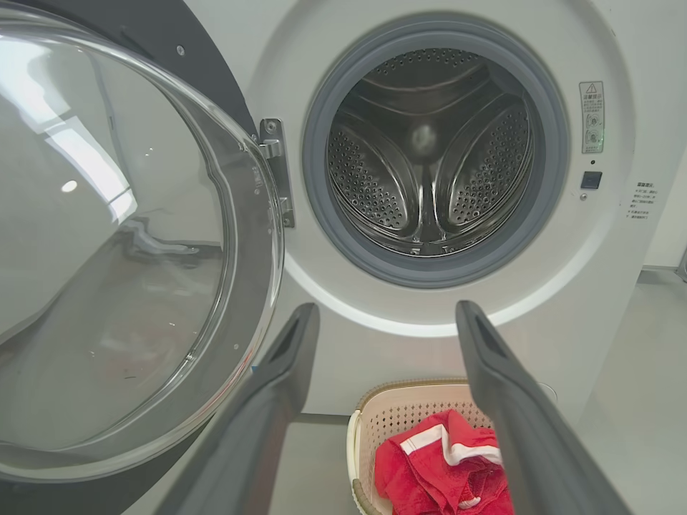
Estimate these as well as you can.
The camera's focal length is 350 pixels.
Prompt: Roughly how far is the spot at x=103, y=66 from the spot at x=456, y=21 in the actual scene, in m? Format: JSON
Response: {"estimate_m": 0.269}

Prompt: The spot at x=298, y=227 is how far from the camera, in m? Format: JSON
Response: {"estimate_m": 0.402}

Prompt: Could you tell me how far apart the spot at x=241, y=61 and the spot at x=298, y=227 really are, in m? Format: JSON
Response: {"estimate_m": 0.169}

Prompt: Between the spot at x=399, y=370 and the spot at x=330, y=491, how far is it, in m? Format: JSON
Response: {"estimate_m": 0.184}

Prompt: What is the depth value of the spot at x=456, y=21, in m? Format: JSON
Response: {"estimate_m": 0.292}

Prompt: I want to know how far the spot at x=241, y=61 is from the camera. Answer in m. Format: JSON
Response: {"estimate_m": 0.312}

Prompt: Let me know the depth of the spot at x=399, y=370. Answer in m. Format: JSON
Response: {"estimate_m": 0.515}

